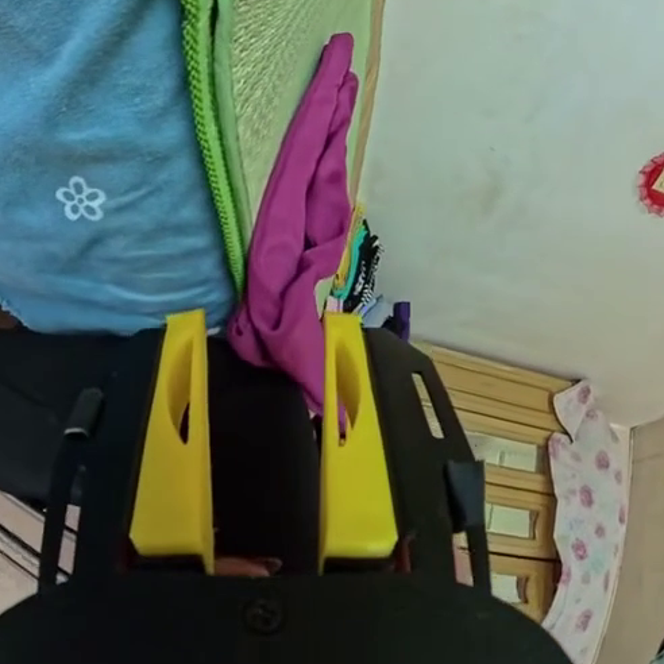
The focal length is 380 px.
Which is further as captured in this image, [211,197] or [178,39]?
[211,197]

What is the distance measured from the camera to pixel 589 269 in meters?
1.612

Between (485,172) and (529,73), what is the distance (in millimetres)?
432

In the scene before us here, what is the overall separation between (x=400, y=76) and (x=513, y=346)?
1.834m

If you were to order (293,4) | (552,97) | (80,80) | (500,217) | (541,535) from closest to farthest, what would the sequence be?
(80,80) → (293,4) → (552,97) → (500,217) → (541,535)

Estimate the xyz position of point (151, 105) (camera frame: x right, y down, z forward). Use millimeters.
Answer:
(-62, -82, 111)

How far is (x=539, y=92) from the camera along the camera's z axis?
3.282ft

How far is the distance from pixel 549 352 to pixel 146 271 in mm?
2631

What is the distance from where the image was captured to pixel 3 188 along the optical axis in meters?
0.124

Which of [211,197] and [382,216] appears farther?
[382,216]

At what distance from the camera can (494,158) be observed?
128.0 cm

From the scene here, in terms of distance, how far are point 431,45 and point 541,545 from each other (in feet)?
8.602

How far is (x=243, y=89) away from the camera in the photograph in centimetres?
14.7

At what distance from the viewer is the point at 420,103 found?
1.161m

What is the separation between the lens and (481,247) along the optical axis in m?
1.700

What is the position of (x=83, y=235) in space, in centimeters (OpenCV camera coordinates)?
(-12.2, -4.9, 15.7)

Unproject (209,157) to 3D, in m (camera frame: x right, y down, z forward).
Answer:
(-0.048, -0.072, 0.139)

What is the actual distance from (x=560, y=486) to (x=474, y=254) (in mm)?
1571

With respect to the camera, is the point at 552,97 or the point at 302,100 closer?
the point at 302,100

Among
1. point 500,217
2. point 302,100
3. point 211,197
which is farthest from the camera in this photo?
point 500,217

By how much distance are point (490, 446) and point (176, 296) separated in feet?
8.126

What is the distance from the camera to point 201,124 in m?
0.123

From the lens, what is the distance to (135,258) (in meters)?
0.182
